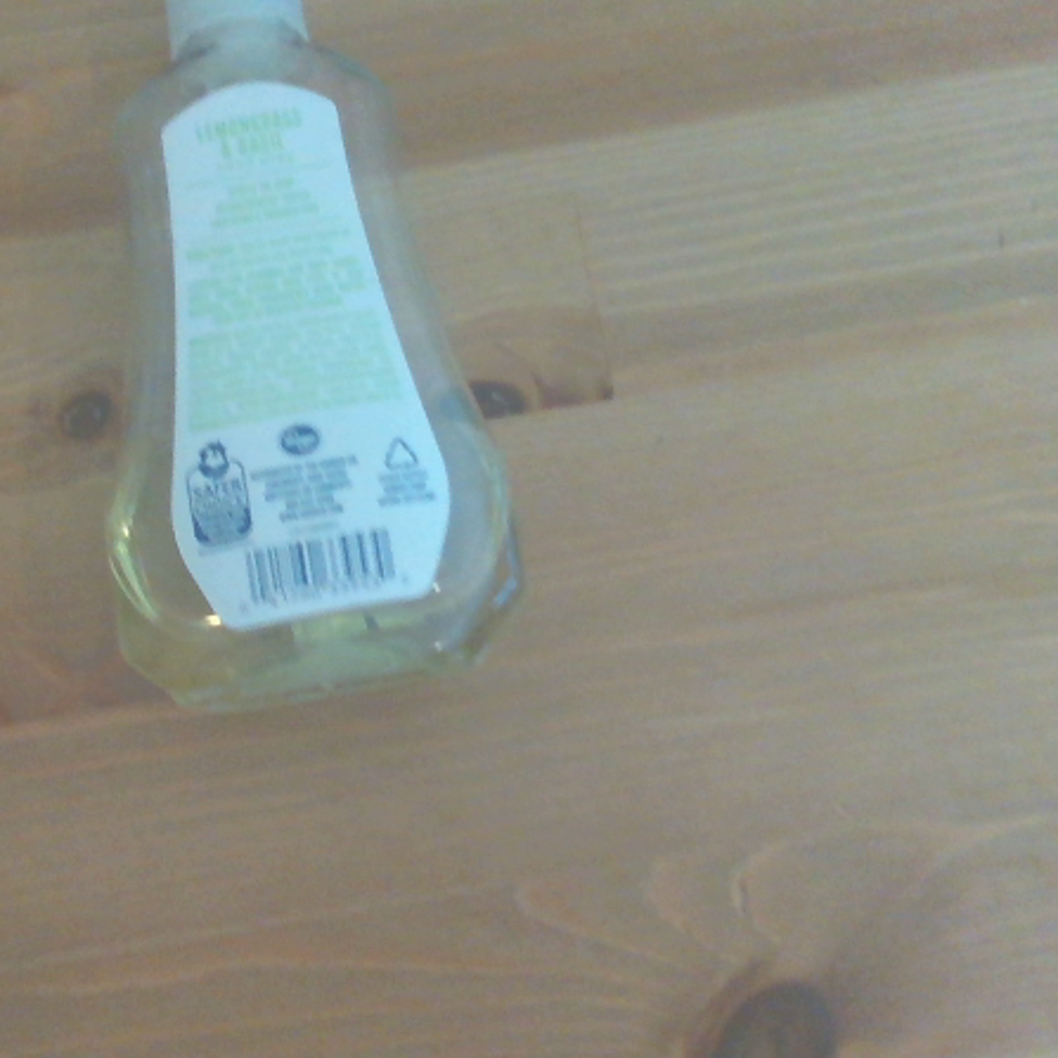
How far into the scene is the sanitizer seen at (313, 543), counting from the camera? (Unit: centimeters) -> 25.5 centimeters
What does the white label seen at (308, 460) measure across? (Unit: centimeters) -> 4.1 centimeters
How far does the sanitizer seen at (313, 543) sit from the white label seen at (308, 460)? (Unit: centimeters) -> 1.5 centimeters
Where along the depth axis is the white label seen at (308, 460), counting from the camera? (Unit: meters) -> 0.258 meters
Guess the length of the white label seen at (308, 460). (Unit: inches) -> 4.2 inches
